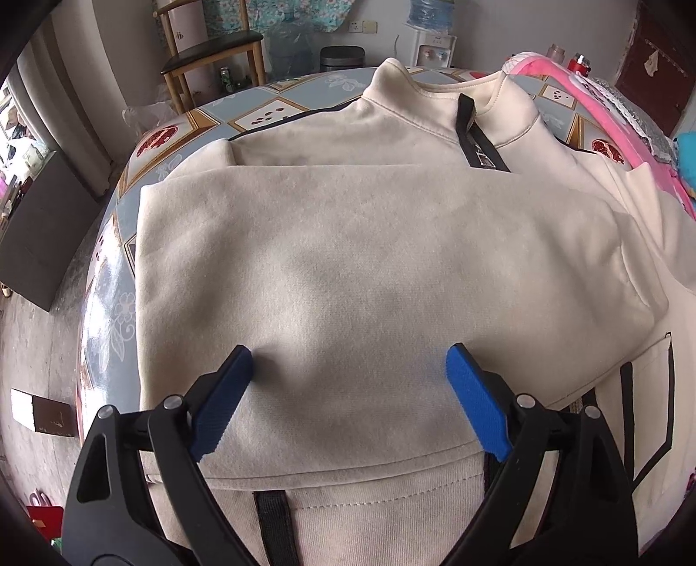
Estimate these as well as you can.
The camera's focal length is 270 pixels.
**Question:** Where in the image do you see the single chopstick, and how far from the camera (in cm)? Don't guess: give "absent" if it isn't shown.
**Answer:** absent

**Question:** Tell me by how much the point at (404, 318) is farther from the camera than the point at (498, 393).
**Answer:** about 5 centimeters

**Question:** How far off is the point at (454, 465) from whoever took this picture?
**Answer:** about 9 centimeters

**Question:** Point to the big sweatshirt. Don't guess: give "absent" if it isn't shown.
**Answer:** (373, 270)

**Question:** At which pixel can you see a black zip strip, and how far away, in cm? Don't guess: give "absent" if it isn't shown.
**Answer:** (471, 130), 20 centimeters

